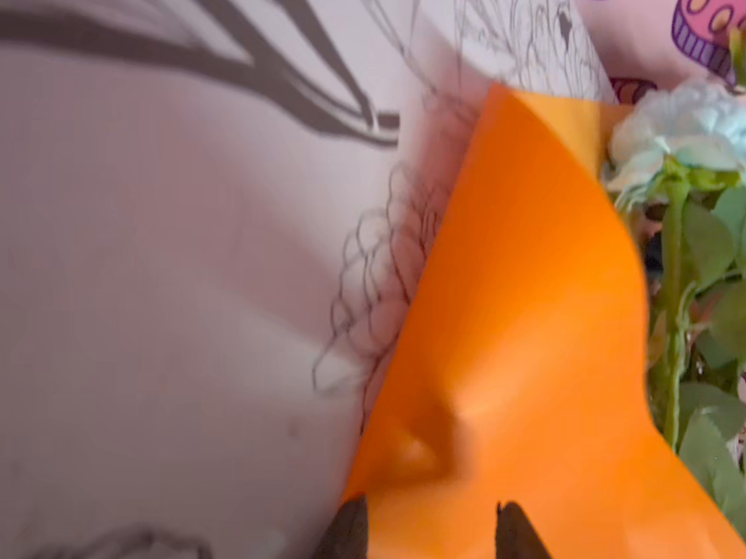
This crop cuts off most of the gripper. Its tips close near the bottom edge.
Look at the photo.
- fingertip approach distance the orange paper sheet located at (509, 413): 0.030 m
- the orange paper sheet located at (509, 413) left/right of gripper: right
